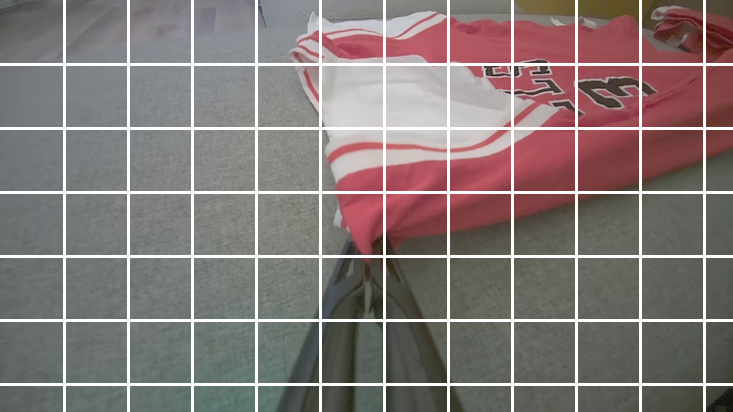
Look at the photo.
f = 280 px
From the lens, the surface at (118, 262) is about 110 millimetres away.
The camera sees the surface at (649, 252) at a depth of 124 millimetres.
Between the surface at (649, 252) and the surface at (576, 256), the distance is 38 millimetres.
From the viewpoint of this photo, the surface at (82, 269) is 107 millimetres away.
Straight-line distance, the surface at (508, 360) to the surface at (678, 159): 180 millimetres.
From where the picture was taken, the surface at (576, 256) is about 121 millimetres away.
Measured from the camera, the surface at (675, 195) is 148 millimetres away.
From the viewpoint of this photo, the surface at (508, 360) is 94 millimetres away.
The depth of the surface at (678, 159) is 162 millimetres.
